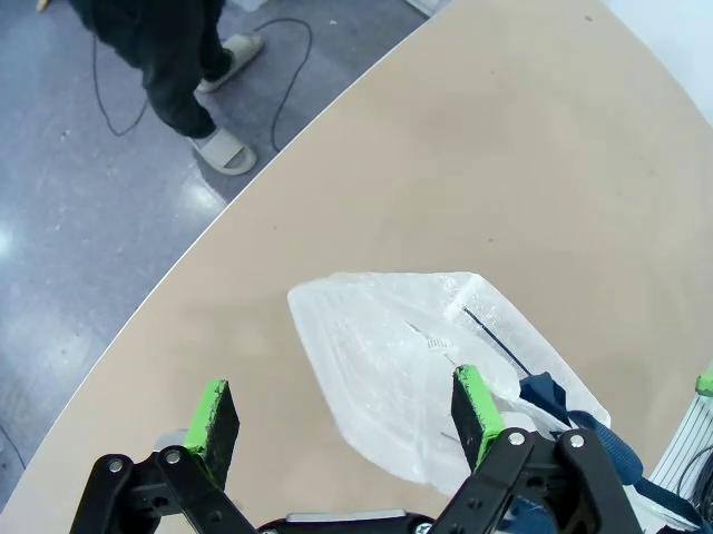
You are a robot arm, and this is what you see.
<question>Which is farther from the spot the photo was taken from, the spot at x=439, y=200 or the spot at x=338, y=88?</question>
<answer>The spot at x=338, y=88</answer>
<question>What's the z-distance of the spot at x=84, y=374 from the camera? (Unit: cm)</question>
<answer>115.5 centimetres</answer>
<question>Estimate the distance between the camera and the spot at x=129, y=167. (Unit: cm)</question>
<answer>123.2 centimetres</answer>
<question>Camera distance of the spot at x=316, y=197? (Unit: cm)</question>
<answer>35.1 centimetres</answer>
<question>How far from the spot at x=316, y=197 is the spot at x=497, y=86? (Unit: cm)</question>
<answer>23.5 centimetres</answer>
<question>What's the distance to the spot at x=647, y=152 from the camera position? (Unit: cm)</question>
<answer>41.3 centimetres</answer>
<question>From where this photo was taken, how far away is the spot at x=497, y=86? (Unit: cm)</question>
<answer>38.5 centimetres</answer>
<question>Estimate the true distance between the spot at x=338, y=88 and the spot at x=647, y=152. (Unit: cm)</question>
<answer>115.8 centimetres</answer>
